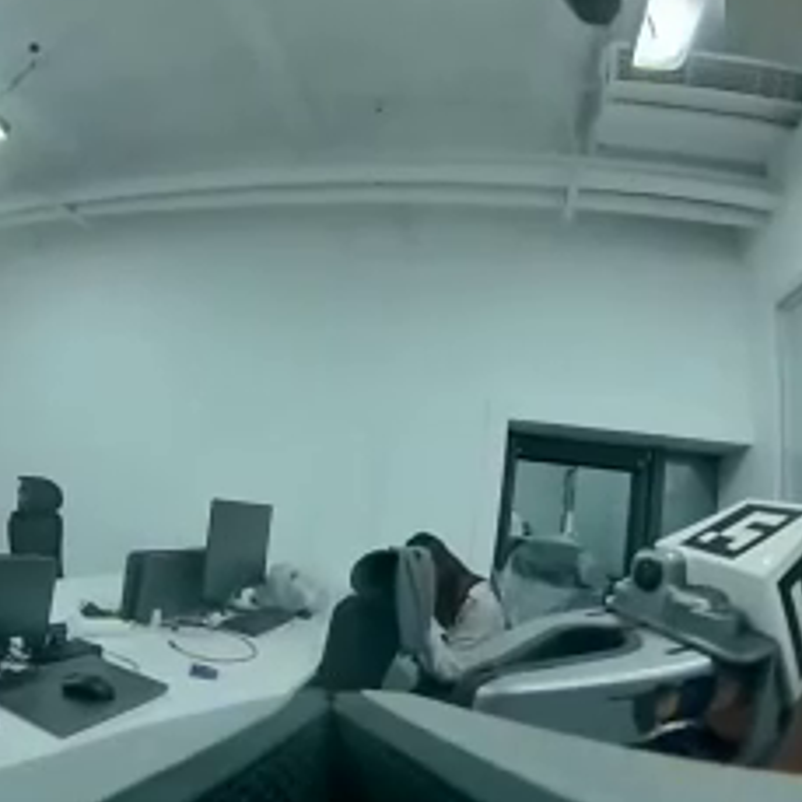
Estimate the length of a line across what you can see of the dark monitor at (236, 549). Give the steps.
Physical size ≈ 39.6 cm
Edge pixels: (232, 595), (241, 501)
Apparent size = √((241 - 232)² + (595 - 501)²) = 94 px
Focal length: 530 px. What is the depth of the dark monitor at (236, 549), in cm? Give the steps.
Depth = focal length × physical size / apparent size = 530 × 39.6 / 94 = 223.3 cm
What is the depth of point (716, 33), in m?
1.657
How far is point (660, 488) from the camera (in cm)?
244.9
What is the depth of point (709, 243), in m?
2.366
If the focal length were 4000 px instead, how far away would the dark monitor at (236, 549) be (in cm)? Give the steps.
Depth = focal length × physical size / apparent size = 4000 × 39.6 / 94 = 1685.1 cm
